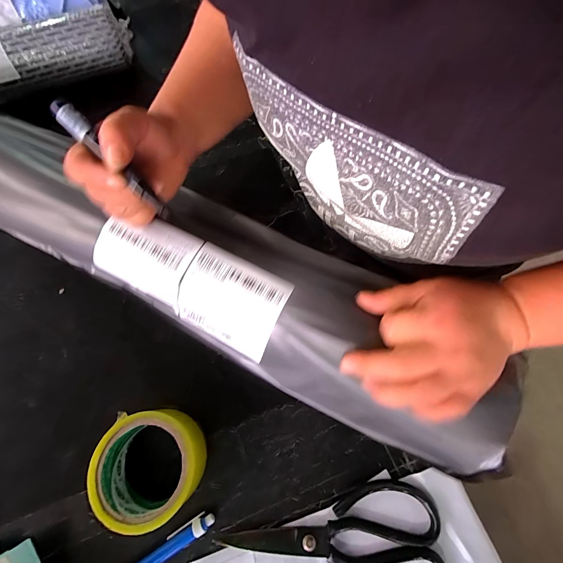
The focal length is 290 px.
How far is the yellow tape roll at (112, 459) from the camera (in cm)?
29.2
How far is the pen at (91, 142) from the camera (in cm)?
23.8
